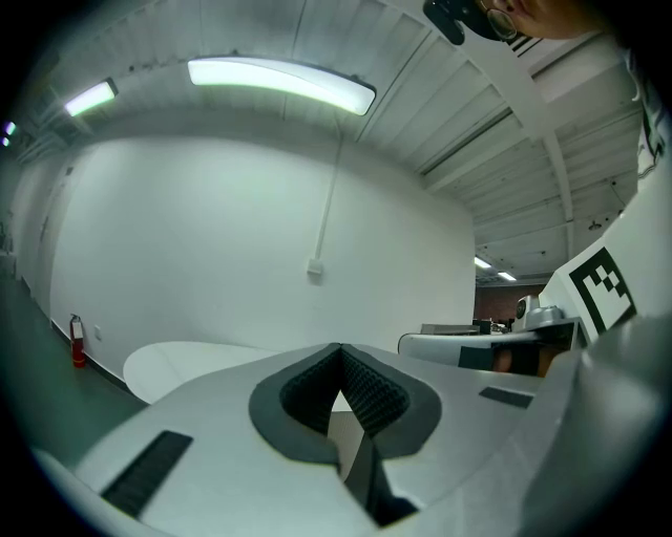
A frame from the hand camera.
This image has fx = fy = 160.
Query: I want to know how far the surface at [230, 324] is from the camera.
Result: Depth: 921 mm.
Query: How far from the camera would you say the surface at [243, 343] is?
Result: Around 929 mm.
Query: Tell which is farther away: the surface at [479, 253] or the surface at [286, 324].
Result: That would be the surface at [479, 253].
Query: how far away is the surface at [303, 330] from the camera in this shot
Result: Around 1076 mm.
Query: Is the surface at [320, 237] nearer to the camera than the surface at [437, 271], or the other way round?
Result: The surface at [320, 237] sits closer.
